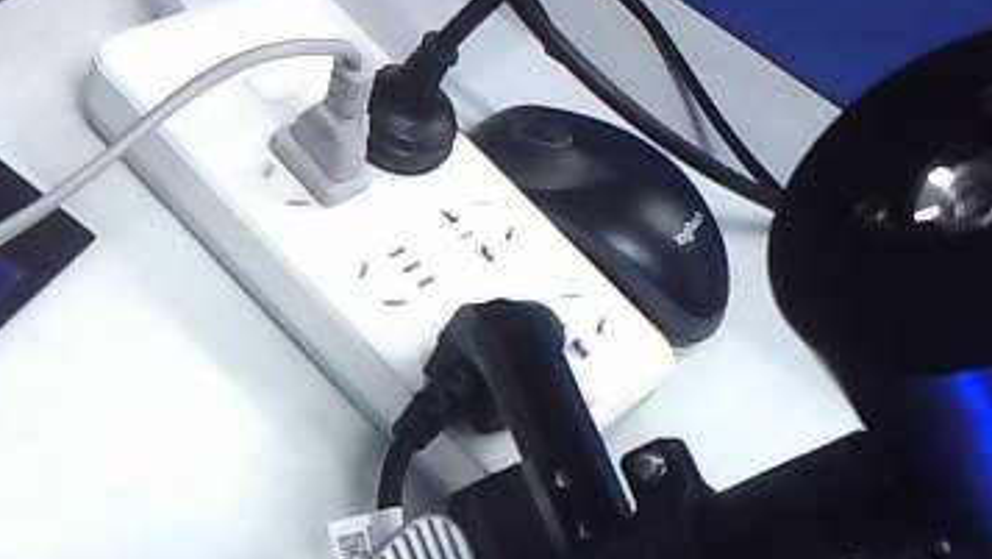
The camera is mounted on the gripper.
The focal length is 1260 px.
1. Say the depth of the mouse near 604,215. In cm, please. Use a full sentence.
The mouse near 604,215 appears at a camera distance of 42.1 cm.
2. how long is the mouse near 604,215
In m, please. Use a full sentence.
The actual length of the mouse near 604,215 is close to 0.098 m.
